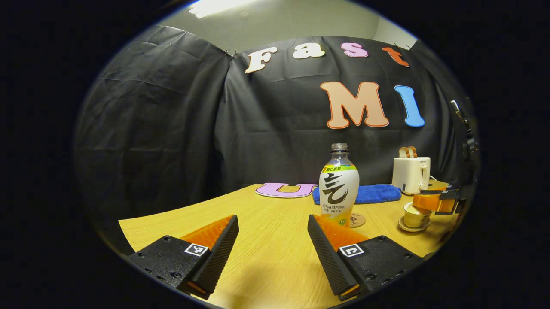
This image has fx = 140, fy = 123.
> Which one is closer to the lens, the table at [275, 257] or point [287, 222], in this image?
The table at [275, 257]
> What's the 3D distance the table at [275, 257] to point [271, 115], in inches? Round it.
34 inches
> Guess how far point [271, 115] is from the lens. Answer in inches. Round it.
35 inches
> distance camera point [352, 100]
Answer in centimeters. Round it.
64 centimeters
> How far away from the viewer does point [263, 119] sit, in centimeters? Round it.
90 centimeters
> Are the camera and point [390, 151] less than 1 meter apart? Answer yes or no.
Yes
